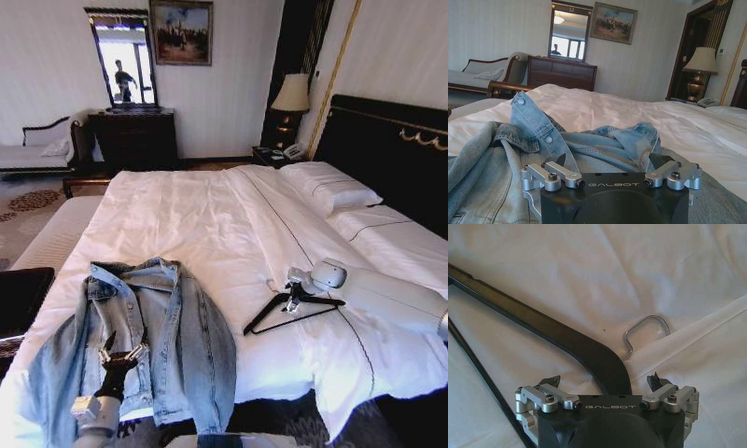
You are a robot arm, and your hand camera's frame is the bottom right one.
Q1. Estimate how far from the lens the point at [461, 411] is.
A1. 18.9cm.

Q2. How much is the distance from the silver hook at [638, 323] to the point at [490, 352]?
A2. 18.2cm.

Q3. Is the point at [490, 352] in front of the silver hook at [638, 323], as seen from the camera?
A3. Yes.

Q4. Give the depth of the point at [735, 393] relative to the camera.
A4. 21.9cm.

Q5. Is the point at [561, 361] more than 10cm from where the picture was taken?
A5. Yes.

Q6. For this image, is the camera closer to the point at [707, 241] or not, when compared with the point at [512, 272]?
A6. No.

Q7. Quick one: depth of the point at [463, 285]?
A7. 19.9cm.

